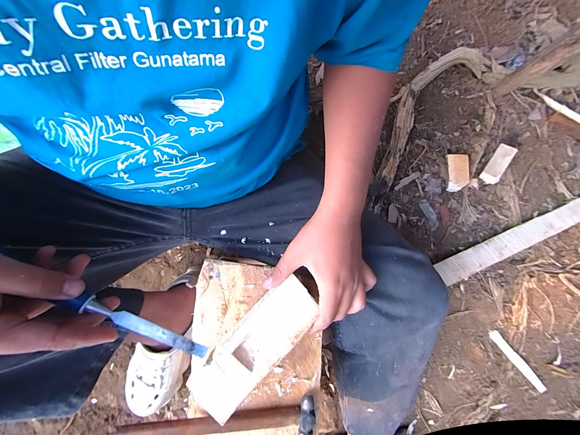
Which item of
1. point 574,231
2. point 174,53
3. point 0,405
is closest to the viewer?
point 174,53

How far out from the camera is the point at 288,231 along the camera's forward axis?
1.209ft

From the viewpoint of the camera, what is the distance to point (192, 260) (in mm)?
554

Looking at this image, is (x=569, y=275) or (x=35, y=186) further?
(x=569, y=275)

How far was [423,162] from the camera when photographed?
1.968 ft

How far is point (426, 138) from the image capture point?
603mm

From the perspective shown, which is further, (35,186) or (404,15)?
(35,186)

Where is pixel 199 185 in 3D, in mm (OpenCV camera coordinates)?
(-97, -35, 267)

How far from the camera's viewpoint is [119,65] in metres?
0.172

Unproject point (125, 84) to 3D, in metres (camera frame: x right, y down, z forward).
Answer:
(-0.120, -0.097, 0.180)

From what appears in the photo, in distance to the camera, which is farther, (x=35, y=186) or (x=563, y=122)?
(x=563, y=122)

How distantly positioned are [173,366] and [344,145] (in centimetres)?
48.7

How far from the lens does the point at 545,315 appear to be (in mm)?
596

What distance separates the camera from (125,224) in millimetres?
317

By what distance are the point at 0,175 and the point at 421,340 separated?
22.95 inches

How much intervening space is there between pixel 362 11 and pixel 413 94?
45.2 centimetres

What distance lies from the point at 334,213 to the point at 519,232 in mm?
590

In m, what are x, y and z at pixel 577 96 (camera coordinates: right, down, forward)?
(0.782, -0.330, 0.673)

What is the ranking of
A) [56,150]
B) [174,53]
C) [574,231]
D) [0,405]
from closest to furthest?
[174,53], [56,150], [0,405], [574,231]

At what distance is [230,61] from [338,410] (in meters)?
0.688

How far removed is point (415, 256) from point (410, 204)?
28.3 cm

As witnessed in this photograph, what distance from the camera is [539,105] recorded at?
63.6cm

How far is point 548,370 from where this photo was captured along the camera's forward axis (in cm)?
58.9
